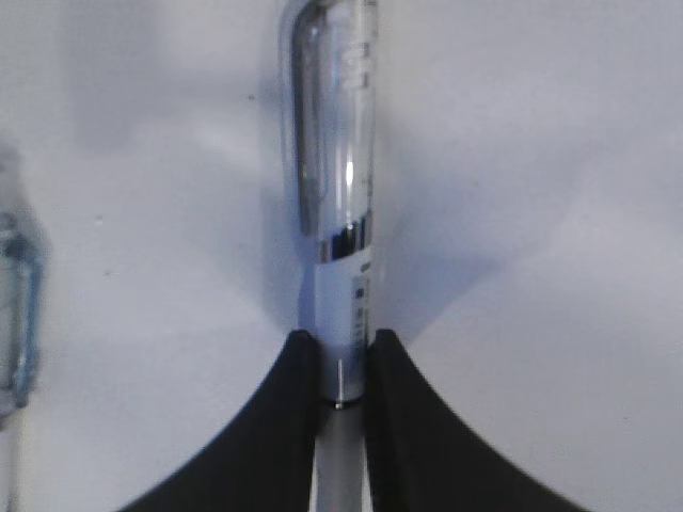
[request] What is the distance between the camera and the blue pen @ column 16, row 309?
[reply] 11.7 centimeters
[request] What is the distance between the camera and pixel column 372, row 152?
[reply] 10.6 centimeters
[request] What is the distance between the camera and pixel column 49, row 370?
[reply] 12.6 centimeters
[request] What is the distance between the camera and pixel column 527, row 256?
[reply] 11.8 centimeters
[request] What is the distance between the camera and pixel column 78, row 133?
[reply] 10.6 centimeters
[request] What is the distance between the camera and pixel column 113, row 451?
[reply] 13.5 centimeters
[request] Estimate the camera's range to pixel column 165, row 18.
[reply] 9.8 centimeters
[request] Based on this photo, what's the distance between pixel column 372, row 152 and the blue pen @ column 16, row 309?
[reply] 8.6 centimeters
